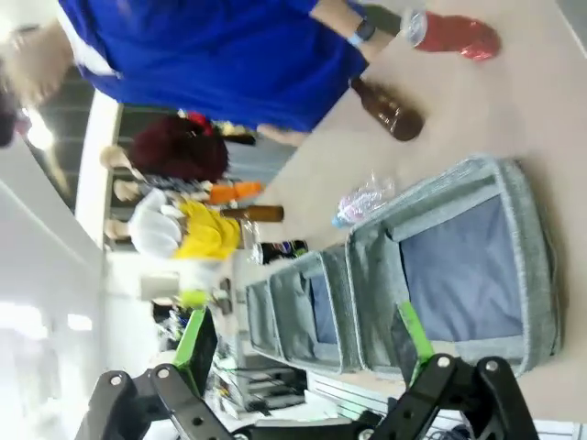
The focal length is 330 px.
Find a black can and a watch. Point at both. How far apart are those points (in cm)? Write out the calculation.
Black can: pixel (266, 252), depth ≈ 79.8 cm
Watch: pixel (365, 29), depth ≈ 52.0 cm
Difference across the image ≈ 46.3 cm
Depth difference = 79.8 - 52.0 = 27.8 cm
Total distance = √(difference across the image² + depth difference²) = √(46.3² + 27.8²) = 54.0 cm
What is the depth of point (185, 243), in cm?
250.2
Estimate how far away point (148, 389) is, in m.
0.088
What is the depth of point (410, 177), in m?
0.484
